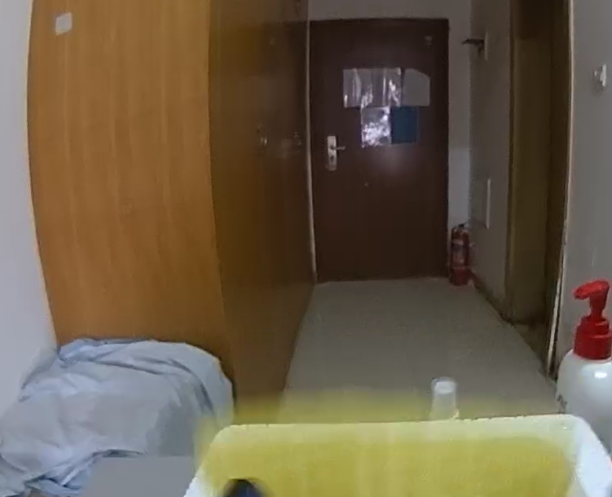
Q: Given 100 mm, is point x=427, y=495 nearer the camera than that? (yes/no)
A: no
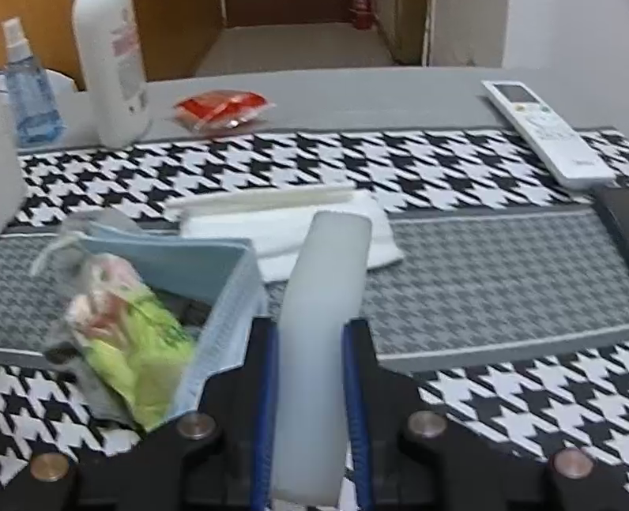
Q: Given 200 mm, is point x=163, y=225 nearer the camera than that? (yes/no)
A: no
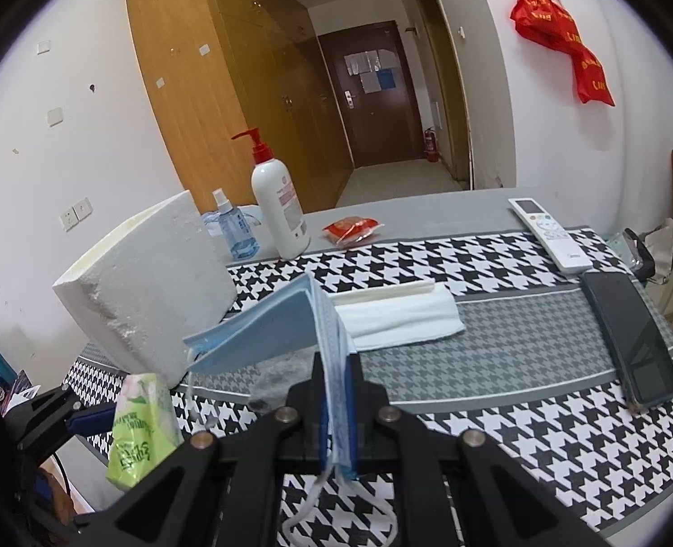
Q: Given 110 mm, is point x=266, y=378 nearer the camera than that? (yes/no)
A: no
